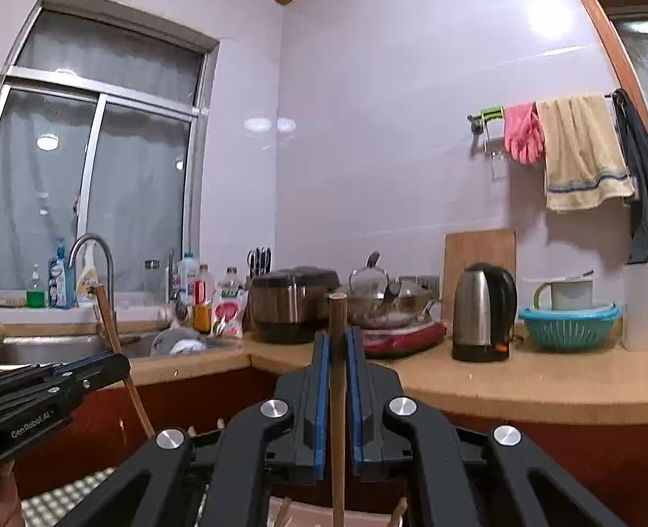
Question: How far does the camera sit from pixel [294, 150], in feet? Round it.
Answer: 6 ft

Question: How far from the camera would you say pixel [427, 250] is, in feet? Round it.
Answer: 4 ft

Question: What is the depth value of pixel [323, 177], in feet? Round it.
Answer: 5 ft

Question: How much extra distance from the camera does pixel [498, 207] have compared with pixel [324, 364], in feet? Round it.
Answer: 3 ft

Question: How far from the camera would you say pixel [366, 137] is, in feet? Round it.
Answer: 5 ft

